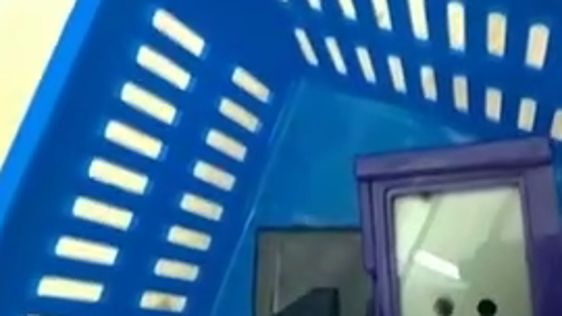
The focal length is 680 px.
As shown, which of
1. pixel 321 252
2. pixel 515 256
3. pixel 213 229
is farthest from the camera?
pixel 213 229

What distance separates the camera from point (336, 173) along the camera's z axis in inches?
6.47

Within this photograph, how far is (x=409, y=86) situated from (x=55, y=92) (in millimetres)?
72

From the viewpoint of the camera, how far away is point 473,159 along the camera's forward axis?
112 millimetres

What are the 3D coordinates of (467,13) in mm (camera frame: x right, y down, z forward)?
(32, -25, 115)

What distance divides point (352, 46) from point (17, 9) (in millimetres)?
111

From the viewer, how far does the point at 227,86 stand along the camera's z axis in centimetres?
15.0

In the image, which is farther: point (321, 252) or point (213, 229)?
point (213, 229)

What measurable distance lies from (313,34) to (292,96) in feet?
0.09

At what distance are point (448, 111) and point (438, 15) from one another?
0.118 ft

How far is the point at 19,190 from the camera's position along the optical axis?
11.6cm

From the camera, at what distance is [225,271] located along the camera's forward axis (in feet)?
0.55

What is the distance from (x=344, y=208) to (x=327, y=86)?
31 mm

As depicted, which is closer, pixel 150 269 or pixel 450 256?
pixel 450 256

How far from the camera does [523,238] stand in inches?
4.28

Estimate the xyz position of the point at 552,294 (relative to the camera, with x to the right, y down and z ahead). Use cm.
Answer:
(4.5, 2.3, 10.5)

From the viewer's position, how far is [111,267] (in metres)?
0.14

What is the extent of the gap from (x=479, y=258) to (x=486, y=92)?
0.04m

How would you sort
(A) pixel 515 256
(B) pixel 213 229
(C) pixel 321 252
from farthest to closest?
(B) pixel 213 229 → (C) pixel 321 252 → (A) pixel 515 256

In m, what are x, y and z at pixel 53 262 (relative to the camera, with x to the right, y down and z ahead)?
(-0.038, 0.018, 0.125)

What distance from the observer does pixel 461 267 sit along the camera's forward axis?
0.11 meters

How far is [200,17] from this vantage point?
5.39 inches
